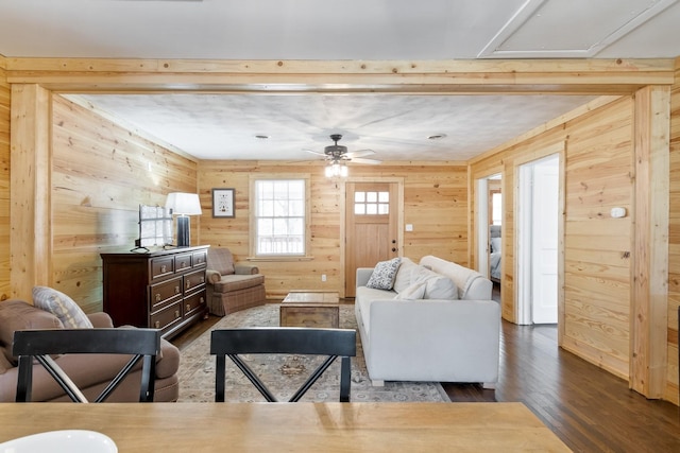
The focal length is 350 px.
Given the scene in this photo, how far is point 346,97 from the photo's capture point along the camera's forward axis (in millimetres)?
3145

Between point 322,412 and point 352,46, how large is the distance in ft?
7.13

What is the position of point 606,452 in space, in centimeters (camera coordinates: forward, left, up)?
(198, -150, -128)

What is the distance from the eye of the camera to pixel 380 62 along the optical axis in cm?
252

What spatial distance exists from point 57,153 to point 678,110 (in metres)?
4.90

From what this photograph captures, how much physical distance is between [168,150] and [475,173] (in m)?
4.84

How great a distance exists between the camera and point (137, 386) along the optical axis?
2168 millimetres

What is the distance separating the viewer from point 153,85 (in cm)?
255

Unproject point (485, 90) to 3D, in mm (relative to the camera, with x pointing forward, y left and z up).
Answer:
(2623, -1084, 1016)

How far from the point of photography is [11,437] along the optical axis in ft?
3.04

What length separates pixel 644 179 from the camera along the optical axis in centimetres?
260

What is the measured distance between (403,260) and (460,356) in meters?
1.85

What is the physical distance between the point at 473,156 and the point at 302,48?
13.9 ft

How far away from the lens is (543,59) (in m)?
2.51

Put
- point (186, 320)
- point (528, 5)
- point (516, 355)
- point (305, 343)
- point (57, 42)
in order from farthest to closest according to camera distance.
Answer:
point (186, 320) > point (516, 355) > point (57, 42) > point (528, 5) > point (305, 343)

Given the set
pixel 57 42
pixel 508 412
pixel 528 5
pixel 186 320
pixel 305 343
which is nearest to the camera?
pixel 508 412

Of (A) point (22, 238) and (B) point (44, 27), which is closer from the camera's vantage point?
(B) point (44, 27)

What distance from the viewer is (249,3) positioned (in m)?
1.88

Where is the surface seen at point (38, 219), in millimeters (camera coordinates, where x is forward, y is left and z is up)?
(2549, 2187, 54)

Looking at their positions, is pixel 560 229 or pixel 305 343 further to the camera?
pixel 560 229

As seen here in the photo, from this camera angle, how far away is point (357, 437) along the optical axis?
3.10 ft

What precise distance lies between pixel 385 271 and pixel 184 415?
343cm

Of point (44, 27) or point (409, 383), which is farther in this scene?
point (409, 383)
